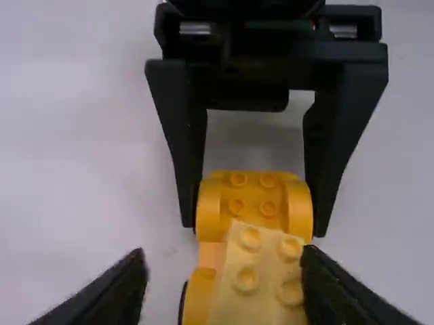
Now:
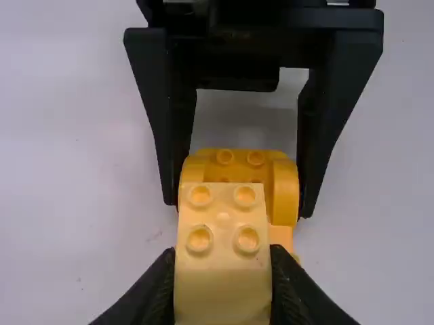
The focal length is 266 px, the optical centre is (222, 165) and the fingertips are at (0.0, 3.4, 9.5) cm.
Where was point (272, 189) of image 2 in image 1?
[286, 210]
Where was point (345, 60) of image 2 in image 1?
[352, 89]
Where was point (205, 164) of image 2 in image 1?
[220, 187]
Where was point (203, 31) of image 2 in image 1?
[216, 61]
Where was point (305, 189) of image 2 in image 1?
[318, 211]
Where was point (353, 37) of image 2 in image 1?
[360, 68]
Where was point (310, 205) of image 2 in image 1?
[324, 226]
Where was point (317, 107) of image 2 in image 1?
[325, 130]
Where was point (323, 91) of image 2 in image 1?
[332, 118]
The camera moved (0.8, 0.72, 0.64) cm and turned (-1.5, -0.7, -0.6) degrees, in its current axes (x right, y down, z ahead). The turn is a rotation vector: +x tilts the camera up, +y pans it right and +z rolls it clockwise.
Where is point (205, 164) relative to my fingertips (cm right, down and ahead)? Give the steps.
In image 1: (220, 187)
Lens distortion: small
With the camera's turn undone = (220, 187) rotated by (1.5, 0.7, 0.6) degrees = (223, 180)
Shift in x = 223 - 205 = 18 px
Pixels from centre = 223 - 222 = 1 px
Depth = (focal length * move right - pixels from centre * move ahead) / shift = (266 * 0.8 - 1 * 0.64) / 18 = (212.8 - 0.64) / 18 = 212.16 / 18 = 11.8 cm
Right of the camera = (x - centre x) * depth / focal length = (205 - 222) * 11.8 / 266 = -0.8 cm
Down from the camera = (y - centre y) * depth / focal length = (164 - 165) * 11.8 / 266 = 0.0 cm
Offset = (right, down, depth) - fingertips = (-0.8, 0.0, 11.8) - (0.0, 3.4, 9.5) = (-0.8, -3.4, 2.3) cm
Between the fingers? no
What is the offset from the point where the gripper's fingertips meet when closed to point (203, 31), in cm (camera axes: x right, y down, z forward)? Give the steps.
In image 1: (216, 61)
Lens distortion: small
With the camera's turn undone = (216, 61) rotated by (1.5, 0.7, 0.6) degrees = (220, 53)
Shift in y = 53 - 31 = 22 px
Pixels from centre = 53 - 165 = -112 px
Depth = (focal length * move down - pixels from centre * move ahead) / shift = (266 * 0.72 - (-112) * 0.64) / 22 = (191.52 - (-71.68)) / 22 = 263.2 / 22 = 12.0 cm
Right of the camera = (x - centre x) * depth / focal length = (203 - 222) * 12.0 / 266 = -0.9 cm
Down from the camera = (y - centre y) * depth / focal length = (31 - 165) * 12.0 / 266 = -6.0 cm
Offset = (right, down, depth) - fingertips = (-0.9, -6.0, 12.0) - (0.0, 3.4, 9.5) = (-0.9, -9.4, 2.5) cm
Between the fingers? no
